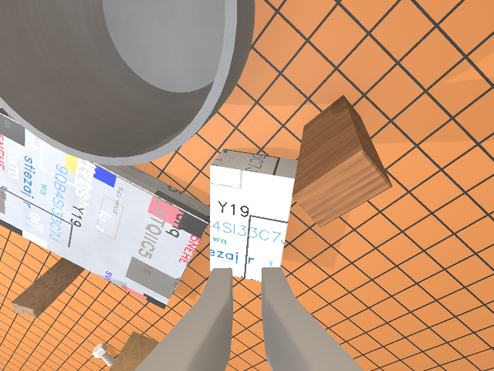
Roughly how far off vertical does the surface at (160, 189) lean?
0°

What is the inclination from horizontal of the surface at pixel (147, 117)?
78°

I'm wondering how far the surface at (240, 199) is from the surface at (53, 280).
8.8 inches

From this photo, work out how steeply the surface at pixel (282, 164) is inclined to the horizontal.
90°

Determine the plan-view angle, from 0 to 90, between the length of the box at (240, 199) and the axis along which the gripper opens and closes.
86°

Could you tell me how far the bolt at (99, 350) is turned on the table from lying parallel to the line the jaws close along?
64°

